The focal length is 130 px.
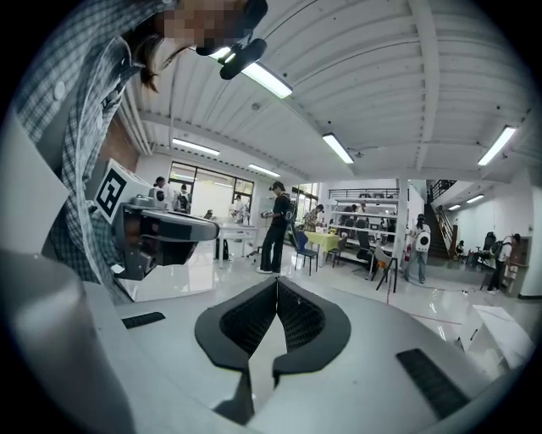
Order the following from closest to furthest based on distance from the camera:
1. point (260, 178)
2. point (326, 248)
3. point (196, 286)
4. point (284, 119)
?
1. point (196, 286)
2. point (284, 119)
3. point (326, 248)
4. point (260, 178)

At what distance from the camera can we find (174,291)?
1.212m

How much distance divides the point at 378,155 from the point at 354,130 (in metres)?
1.184

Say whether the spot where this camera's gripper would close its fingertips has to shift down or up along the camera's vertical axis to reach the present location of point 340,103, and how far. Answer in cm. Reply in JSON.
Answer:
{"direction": "up", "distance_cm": 174.2}

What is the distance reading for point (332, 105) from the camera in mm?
1510

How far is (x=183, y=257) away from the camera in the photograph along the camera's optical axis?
0.195m

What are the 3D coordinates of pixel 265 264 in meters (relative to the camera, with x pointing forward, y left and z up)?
(2.244, 0.192, -0.865)

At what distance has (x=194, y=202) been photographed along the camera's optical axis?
14.167ft

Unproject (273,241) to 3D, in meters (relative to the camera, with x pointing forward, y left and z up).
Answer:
(2.223, 0.037, -0.434)

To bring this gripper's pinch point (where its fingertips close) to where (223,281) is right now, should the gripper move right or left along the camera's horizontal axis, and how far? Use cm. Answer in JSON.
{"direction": "left", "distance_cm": 78.9}

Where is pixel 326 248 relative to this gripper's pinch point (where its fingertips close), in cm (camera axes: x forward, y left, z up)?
(260.1, -112.9, -66.8)

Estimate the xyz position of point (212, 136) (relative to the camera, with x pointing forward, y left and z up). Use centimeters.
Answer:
(252.9, 149.2, 187.7)

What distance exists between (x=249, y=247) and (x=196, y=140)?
3325 millimetres

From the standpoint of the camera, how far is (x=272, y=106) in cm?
173.0

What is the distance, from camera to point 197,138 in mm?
2791

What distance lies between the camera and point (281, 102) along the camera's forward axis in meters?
1.429

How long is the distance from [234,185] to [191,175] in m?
1.740

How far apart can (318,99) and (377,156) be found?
2.201 m

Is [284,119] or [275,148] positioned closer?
[284,119]

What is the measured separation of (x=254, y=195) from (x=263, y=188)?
57.0 cm

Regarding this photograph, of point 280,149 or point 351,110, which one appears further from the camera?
point 280,149

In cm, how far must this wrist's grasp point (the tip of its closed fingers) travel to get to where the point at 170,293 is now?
186.0

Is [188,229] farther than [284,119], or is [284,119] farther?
[284,119]

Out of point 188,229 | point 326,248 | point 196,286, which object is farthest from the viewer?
point 326,248

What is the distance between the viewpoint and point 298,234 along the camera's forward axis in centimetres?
261.1

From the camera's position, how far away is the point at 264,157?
3550mm

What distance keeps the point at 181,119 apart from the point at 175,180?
256.4 centimetres
